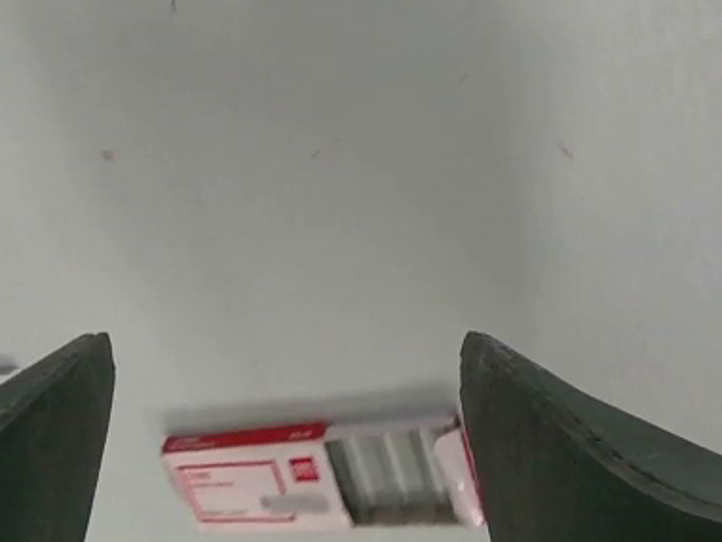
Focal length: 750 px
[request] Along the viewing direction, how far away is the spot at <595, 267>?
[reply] about 0.213 m
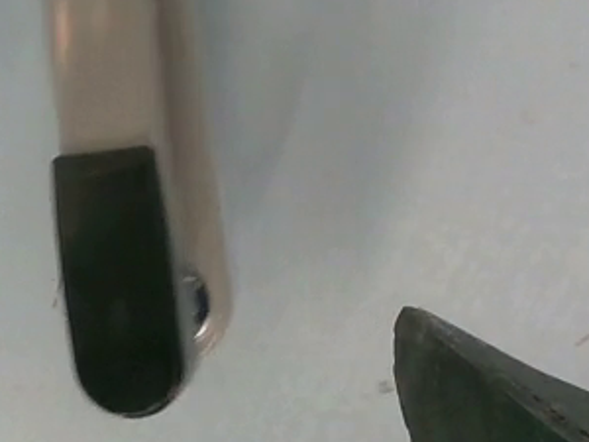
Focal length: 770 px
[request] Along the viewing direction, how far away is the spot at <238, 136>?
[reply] about 0.223 m
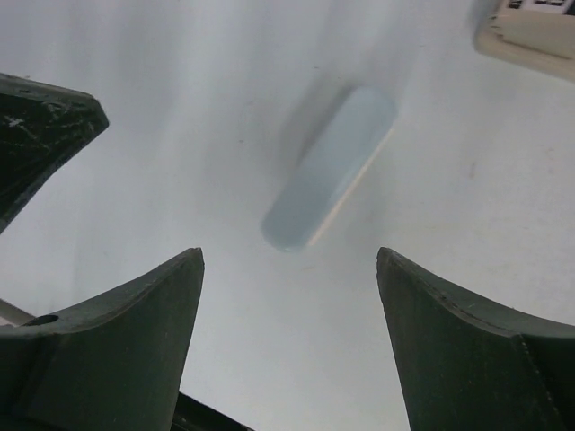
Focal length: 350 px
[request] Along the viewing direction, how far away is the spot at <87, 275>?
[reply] about 0.318 m
